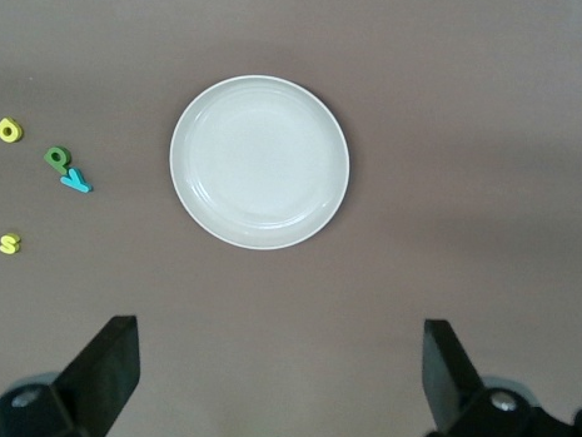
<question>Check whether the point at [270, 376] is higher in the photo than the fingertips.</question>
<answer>no</answer>
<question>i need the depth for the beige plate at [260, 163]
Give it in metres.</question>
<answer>~0.550 meters</answer>
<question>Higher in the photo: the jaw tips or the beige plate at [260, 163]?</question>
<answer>the beige plate at [260, 163]</answer>
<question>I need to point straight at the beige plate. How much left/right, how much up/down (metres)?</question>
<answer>left 0.049 meters, up 0.004 meters</answer>
